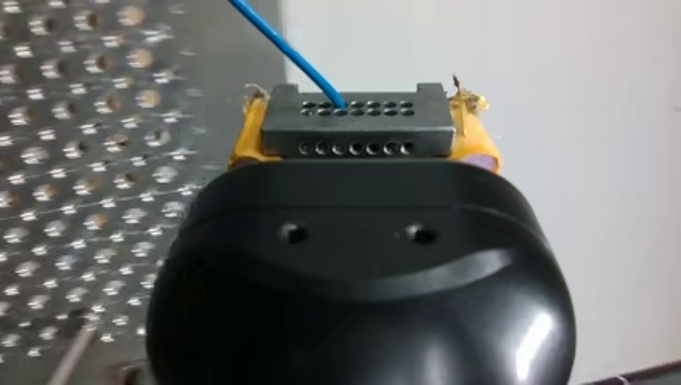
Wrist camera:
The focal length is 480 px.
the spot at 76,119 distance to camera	0.247 m
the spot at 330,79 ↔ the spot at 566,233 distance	0.211 m
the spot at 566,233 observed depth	0.354 m
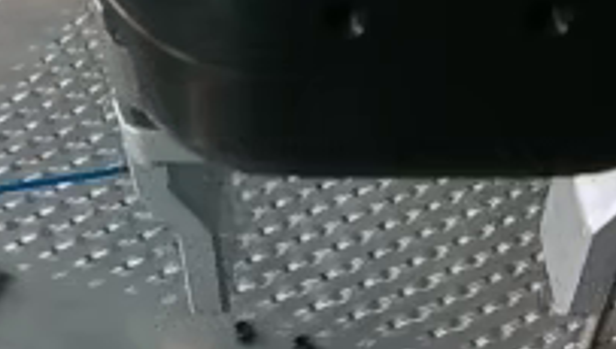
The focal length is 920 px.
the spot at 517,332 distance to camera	0.433 m
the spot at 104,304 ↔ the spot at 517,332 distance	0.201 m
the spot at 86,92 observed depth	0.572 m
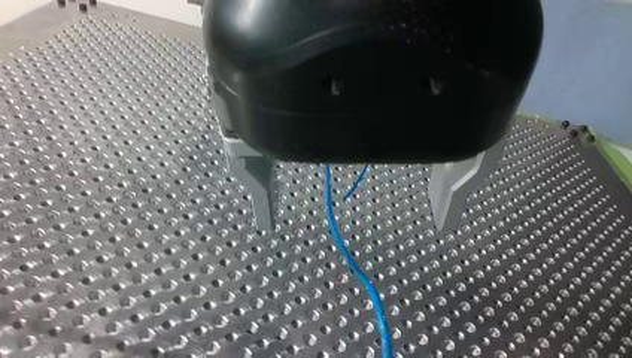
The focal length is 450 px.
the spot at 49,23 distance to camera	0.589 m
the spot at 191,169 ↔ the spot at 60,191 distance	0.107 m
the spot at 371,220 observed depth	0.420 m
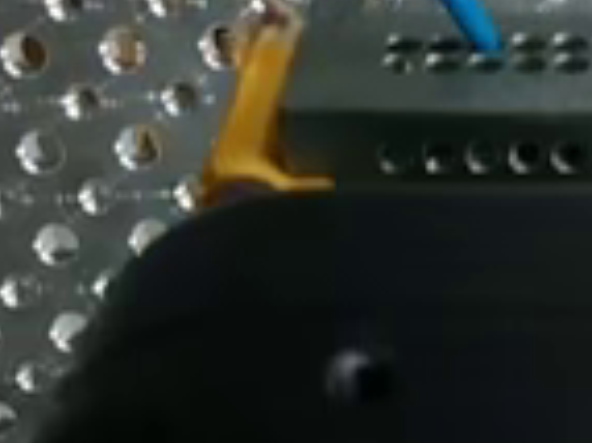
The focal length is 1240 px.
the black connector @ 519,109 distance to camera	0.114 m
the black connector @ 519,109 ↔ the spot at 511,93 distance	0.003 m
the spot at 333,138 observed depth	0.118 m
